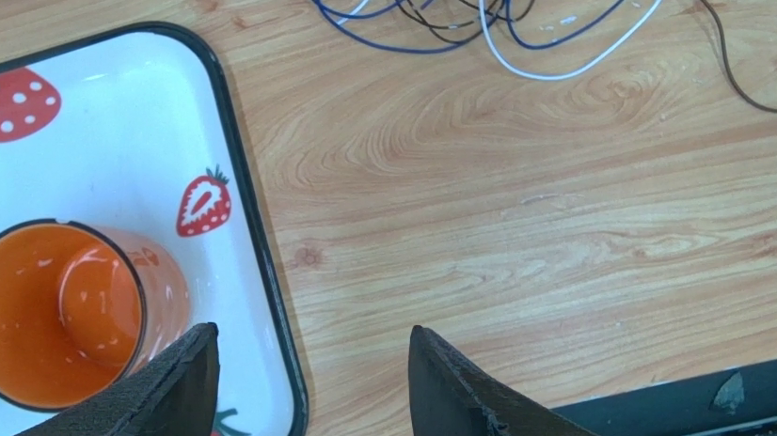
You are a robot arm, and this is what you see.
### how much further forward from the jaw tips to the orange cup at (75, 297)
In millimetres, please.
130 mm

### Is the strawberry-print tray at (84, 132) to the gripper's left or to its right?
left

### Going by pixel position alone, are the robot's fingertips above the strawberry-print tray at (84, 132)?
no

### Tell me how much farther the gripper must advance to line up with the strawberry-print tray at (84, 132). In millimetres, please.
207 mm

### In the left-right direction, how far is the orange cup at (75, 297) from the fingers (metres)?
left: 0.139 m

